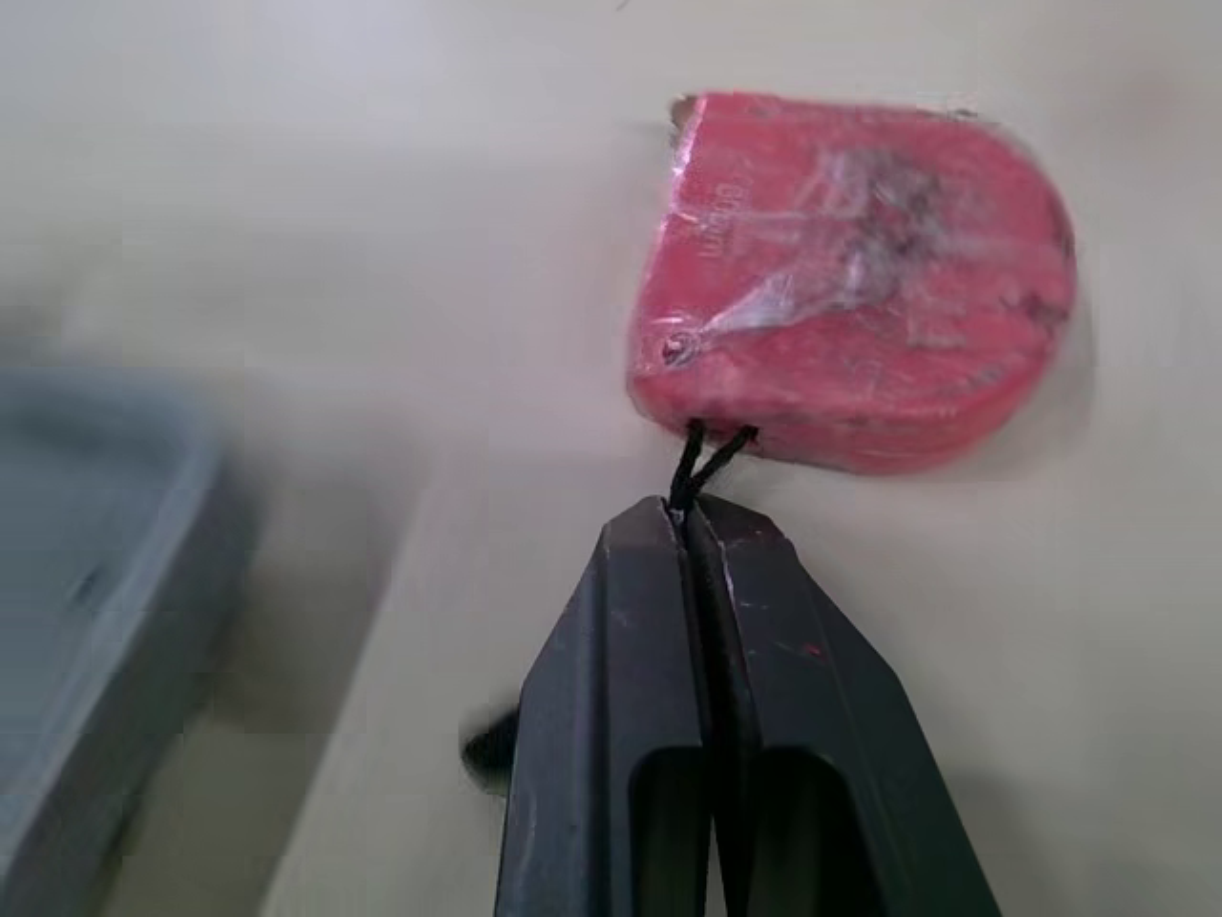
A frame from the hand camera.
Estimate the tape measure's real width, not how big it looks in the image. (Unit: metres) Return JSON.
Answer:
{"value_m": 0.053}
